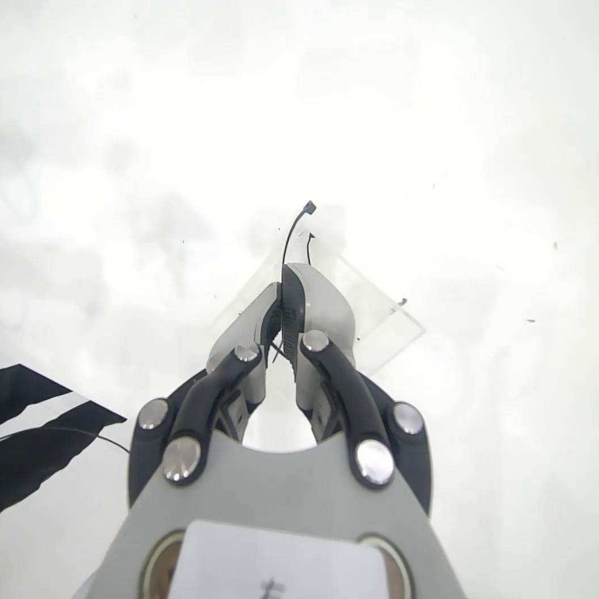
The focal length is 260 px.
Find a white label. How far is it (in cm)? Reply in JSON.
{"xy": [224, 560], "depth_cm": 4.5}
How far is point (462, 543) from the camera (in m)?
0.201
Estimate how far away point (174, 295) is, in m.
0.213
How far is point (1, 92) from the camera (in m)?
0.209
